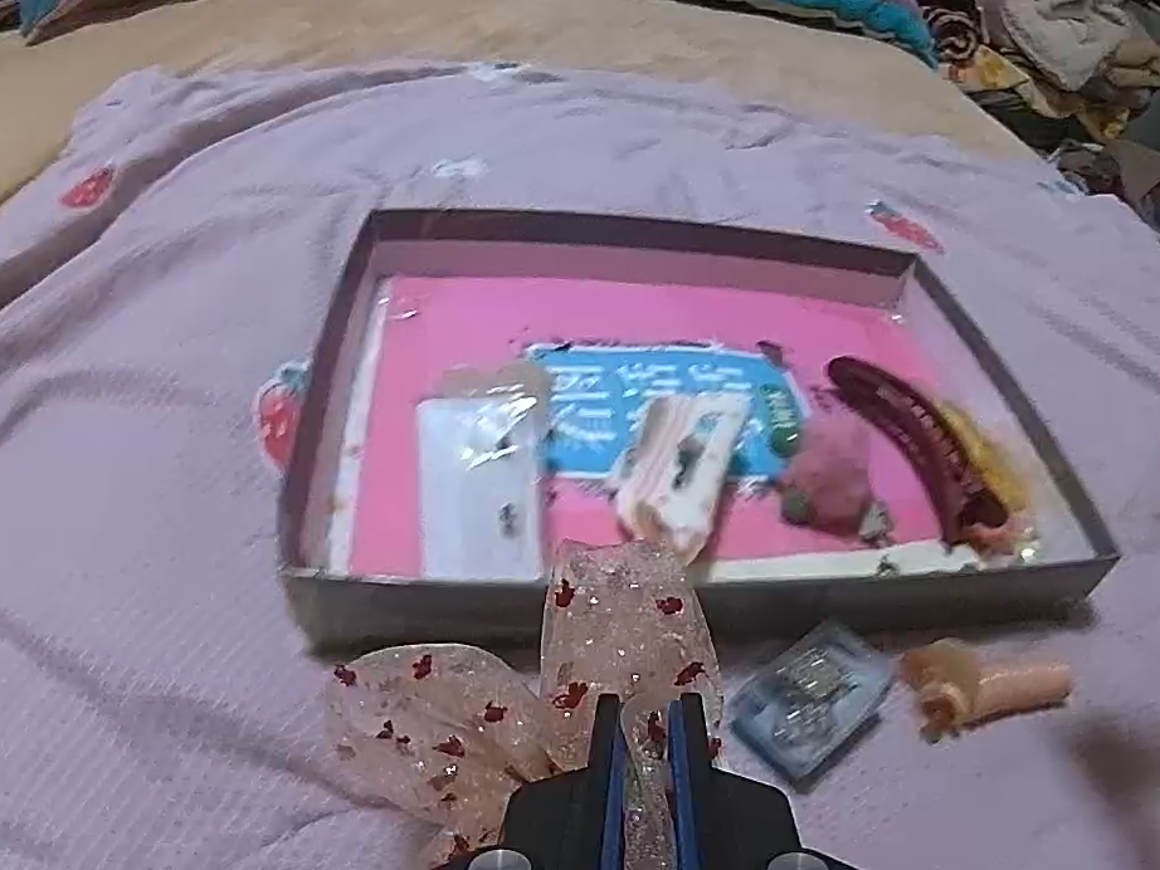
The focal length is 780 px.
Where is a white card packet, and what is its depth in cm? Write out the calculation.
Pixel: (474, 478)
Edges: (418, 470), (545, 470)
Apparent span = 545 − 418 = 127 px
Real span ≈ 4.3 cm
Depth = focal length × real span ÷ apparent span = 780 × 4.3 ÷ 127 = 26.4 cm
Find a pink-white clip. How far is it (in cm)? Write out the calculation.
Pixel: (682, 478)
Edges: (628, 453), (725, 482)
Apparent span = √((725 − 628)² + (482 − 453)²) = 101 px
Real span ≈ 3.5 cm
Depth = focal length × real span ÷ apparent span = 780 × 3.5 ÷ 101 = 27.0 cm
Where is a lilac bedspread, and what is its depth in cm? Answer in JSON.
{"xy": [79, 553], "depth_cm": 22.7}
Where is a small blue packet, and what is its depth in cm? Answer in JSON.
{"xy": [808, 709], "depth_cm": 23.0}
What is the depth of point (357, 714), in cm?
15.4
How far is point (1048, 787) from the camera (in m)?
0.241
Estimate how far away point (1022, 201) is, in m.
0.616
